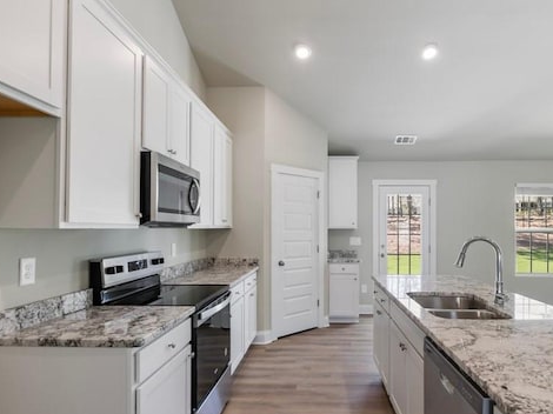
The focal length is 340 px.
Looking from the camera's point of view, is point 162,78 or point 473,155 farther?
point 473,155

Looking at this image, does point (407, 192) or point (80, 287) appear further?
point (407, 192)

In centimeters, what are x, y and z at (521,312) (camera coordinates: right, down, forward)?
(128, 55, 165)

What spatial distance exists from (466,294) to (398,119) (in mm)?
2816

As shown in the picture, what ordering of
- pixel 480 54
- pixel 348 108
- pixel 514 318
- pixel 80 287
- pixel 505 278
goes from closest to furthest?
pixel 514 318 < pixel 80 287 < pixel 480 54 < pixel 348 108 < pixel 505 278

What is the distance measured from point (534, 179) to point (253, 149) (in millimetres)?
4584

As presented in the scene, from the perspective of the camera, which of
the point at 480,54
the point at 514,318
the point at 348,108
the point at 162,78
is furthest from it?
the point at 348,108

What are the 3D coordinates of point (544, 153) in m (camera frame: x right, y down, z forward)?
(4.18, -0.84, 5.00)

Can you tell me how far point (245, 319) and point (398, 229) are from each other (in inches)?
126

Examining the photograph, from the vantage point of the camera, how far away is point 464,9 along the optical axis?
2.84m

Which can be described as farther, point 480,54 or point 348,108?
point 348,108

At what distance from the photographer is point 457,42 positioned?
10.3 ft

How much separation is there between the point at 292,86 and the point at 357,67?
2.56ft

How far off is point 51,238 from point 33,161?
0.47 m

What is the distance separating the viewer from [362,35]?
324 centimetres

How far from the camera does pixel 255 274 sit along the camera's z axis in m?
3.87

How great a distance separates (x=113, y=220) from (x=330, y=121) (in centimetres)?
340

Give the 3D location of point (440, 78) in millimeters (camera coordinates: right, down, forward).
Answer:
(1771, -1380, 3604)

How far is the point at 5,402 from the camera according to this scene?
142 cm

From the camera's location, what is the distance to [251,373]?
3086mm

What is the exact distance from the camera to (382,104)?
13.5ft

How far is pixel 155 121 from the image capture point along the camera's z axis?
2.22 metres

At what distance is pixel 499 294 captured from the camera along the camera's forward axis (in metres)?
2.00
